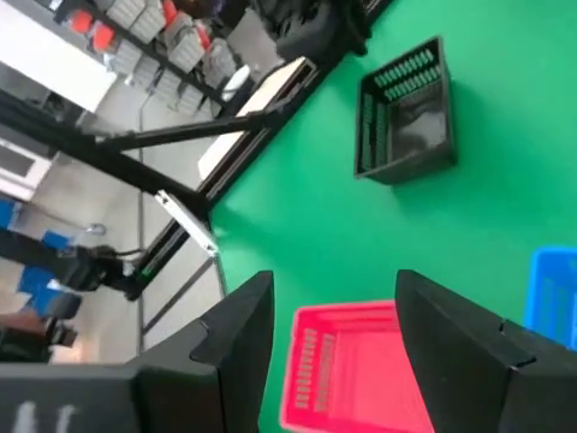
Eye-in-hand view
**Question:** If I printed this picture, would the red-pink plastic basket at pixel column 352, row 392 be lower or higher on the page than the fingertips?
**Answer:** Lower

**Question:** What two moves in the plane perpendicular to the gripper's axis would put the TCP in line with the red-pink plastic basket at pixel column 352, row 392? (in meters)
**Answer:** Right by 0.043 m, then down by 0.239 m

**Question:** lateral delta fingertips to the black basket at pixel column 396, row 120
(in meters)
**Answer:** Right by 0.114 m

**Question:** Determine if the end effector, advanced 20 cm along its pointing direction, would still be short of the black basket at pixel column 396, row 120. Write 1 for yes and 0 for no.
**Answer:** 1

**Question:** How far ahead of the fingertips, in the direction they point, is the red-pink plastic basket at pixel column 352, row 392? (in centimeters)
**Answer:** 20.4 cm

